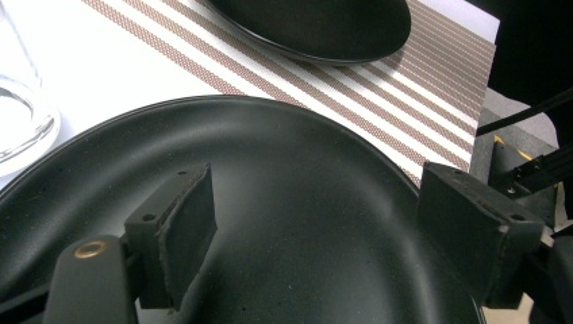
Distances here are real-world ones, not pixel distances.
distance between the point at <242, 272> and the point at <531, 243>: 0.109 metres
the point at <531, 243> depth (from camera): 0.065 metres
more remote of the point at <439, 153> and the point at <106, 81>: the point at <439, 153>
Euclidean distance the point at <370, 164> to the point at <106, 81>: 0.173 metres
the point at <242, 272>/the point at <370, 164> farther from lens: the point at <370, 164>
